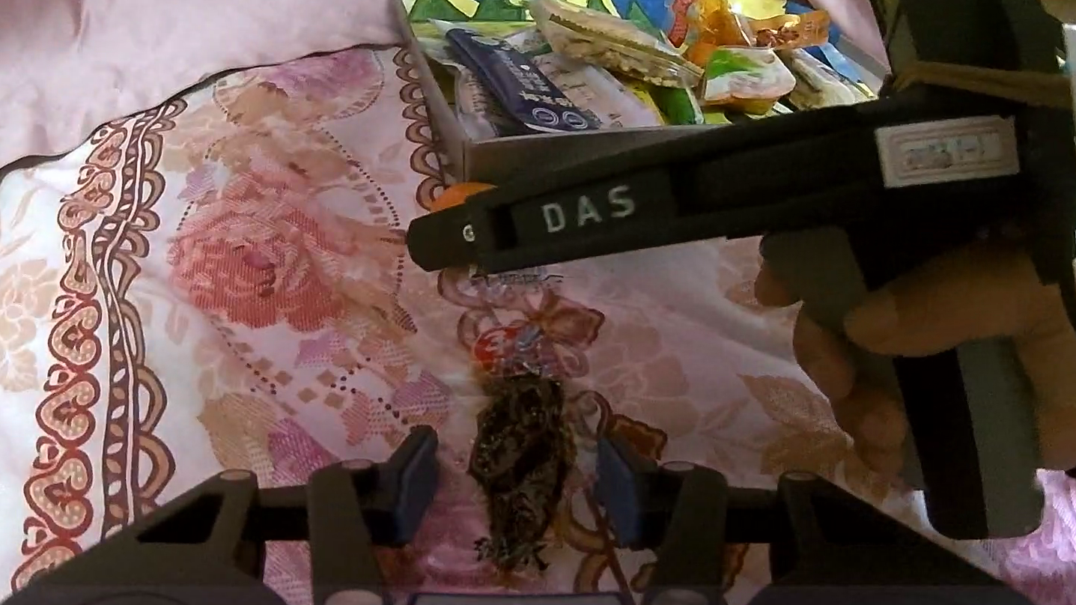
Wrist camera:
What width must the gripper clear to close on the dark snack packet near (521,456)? 2.7 cm.
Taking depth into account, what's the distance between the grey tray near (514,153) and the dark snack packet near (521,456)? 11.8 cm.
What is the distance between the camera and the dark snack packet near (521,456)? 15.2 cm.
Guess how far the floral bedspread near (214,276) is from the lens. 18.3 cm.
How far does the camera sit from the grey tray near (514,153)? 21.1 cm.
